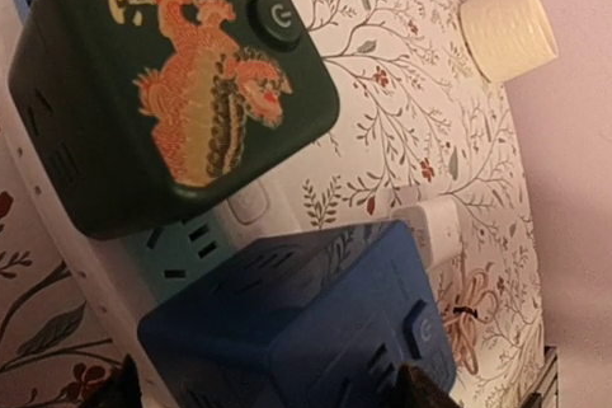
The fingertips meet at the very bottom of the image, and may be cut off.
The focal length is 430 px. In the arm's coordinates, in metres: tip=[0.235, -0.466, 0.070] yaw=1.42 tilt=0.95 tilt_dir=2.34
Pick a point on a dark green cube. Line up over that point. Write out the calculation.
Dark green cube: pixel (169, 75)
Spot straight below the gripper: (267, 391)
Error right in the image ≈ -0.038 m
Error up in the image ≈ 0.061 m
Image right, in the arm's axes = (cos(yaw), sin(yaw)) = (cos(1.42), sin(1.42)) = (0.150, 0.989)
Image up, in the arm's axes = (-sin(yaw), cos(yaw)) = (-0.989, 0.150)
Move = error right · image right + error up · image up = -0.038 · (0.150, 0.989) + 0.061 · (-0.989, 0.150) = (-0.066, -0.028) m
Goal = tip + move = (0.235, -0.466) + (-0.066, -0.028) = (0.169, -0.494) m
Distance to move = √((-0.066)² + (-0.028)²) = 0.072 m
Lined up before the move (within 0.02 m)? 0.072 ≥ 0.02, so no
